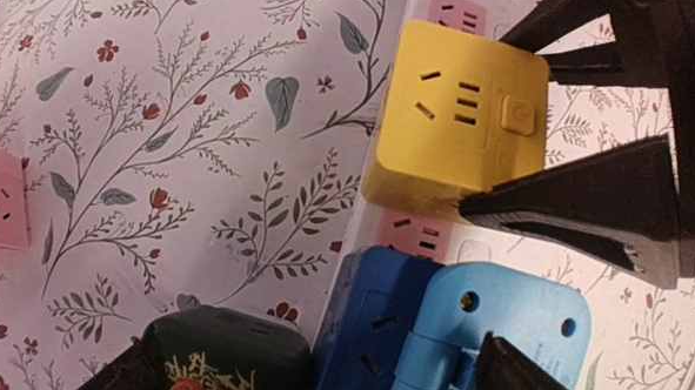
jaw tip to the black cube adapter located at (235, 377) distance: 3 cm
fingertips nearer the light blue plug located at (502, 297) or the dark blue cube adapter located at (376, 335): the dark blue cube adapter
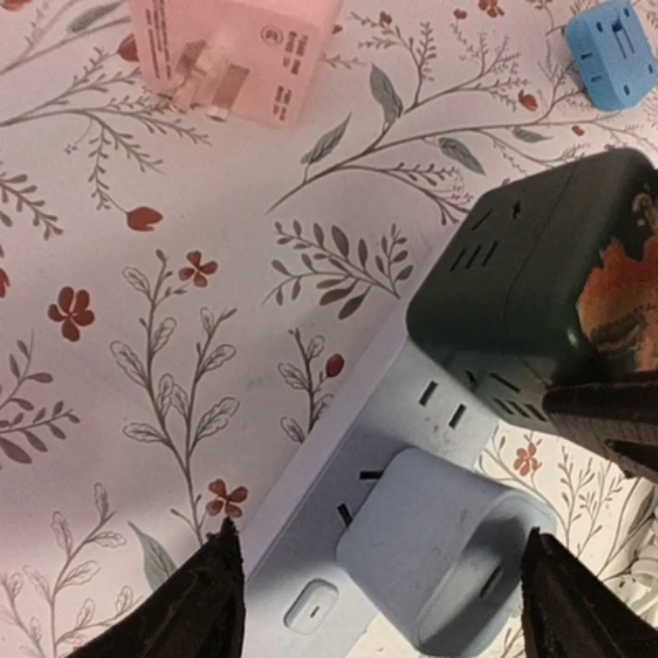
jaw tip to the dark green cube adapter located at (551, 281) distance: 7 cm
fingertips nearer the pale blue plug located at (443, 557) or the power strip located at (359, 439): the pale blue plug
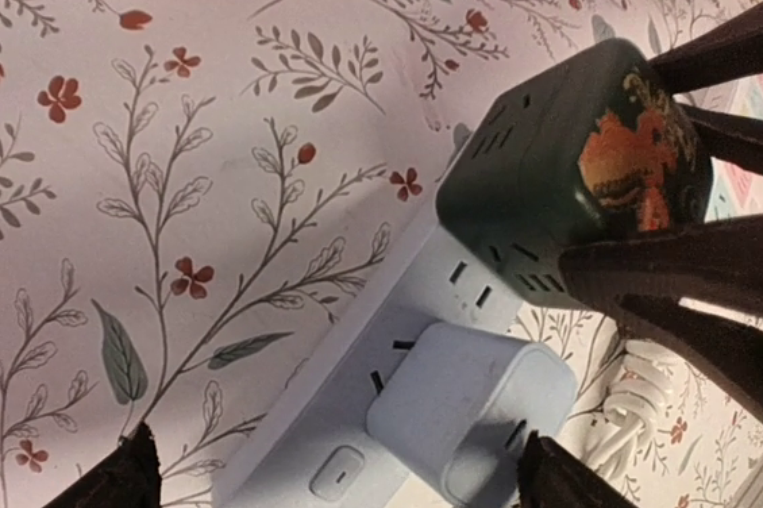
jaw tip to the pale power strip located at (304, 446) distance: 3 cm
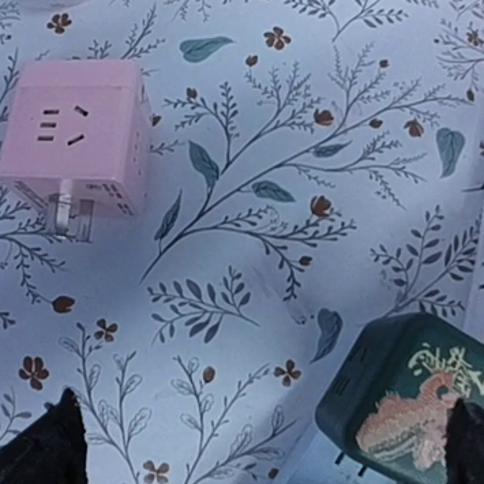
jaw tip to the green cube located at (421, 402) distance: 7 cm
